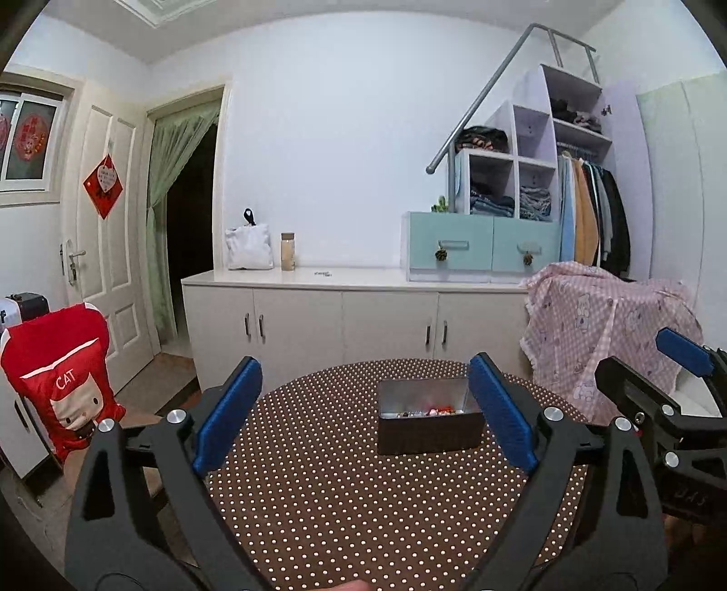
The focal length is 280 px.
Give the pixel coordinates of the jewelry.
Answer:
[430, 413]

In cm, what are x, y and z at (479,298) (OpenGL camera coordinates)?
(44.6, -7.1, -103.9)

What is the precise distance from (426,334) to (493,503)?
868 mm

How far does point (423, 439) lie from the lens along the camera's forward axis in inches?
12.26

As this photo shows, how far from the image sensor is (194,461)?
0.054m

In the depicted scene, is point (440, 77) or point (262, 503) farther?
point (440, 77)

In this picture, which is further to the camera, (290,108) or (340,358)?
(290,108)

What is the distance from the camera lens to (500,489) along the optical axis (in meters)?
0.228

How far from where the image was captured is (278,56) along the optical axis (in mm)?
1289

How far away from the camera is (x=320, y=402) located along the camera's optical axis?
42.7 centimetres

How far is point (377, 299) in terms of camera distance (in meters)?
1.059

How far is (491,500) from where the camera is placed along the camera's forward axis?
0.708ft

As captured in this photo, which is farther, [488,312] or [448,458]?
[488,312]

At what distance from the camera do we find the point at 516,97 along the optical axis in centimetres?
123.2

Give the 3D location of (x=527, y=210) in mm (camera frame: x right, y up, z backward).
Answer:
(740, 321, -1101)

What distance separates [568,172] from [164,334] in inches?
117.83

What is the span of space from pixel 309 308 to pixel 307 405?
67.9 cm

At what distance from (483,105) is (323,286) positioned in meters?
1.346
